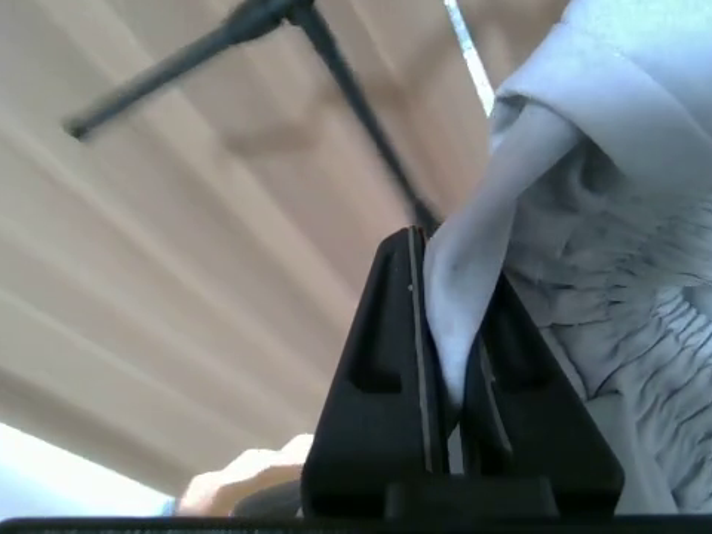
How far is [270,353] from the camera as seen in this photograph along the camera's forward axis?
1.09 metres

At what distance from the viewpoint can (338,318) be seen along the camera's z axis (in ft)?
3.27

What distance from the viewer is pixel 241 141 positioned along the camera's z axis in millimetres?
725

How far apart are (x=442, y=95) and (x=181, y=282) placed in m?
0.58

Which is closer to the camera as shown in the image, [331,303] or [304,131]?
[304,131]

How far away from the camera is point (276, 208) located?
807 millimetres

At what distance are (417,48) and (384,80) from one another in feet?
0.21

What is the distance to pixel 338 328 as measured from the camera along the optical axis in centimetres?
102.2

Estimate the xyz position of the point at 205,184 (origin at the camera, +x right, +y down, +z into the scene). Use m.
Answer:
(-0.233, -0.129, 0.779)

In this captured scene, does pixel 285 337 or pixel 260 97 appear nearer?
pixel 260 97

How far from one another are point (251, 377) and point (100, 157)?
0.60 m

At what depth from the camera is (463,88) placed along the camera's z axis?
640 mm

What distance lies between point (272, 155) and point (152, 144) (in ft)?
0.57

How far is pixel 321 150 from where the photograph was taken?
2.374 ft

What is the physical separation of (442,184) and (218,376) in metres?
0.71

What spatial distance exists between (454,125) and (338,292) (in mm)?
400

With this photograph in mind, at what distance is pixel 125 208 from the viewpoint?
2.665 ft

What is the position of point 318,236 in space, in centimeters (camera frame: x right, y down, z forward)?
(-6.3, -5.3, 84.5)

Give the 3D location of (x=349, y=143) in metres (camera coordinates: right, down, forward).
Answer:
(-0.009, -0.181, 0.712)

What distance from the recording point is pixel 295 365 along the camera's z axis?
1121 mm

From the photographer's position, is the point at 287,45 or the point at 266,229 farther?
the point at 266,229
